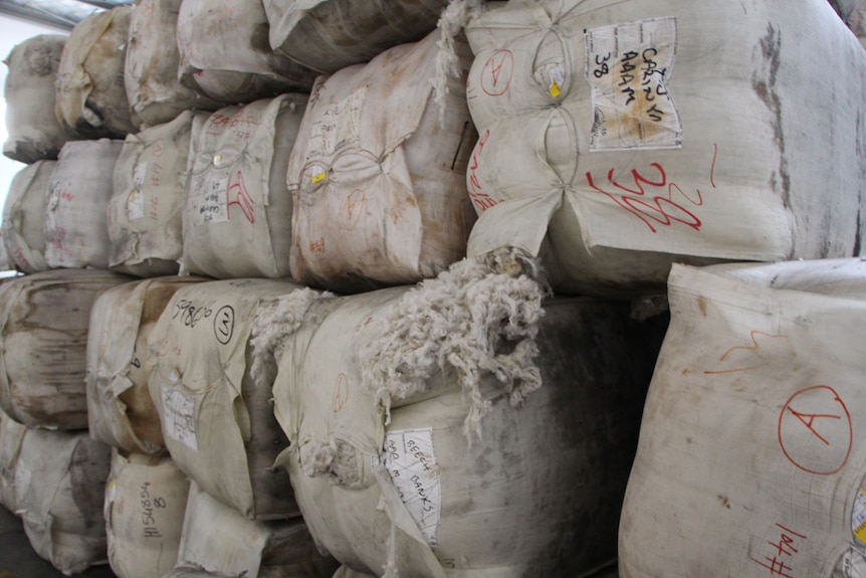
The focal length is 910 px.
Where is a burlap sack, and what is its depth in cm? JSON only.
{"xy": [381, 174], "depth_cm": 274.0}
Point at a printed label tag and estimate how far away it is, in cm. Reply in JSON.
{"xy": [633, 85], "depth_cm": 217.8}
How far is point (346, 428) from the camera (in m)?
2.522
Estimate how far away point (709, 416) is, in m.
1.932
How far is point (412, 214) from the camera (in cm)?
266.9
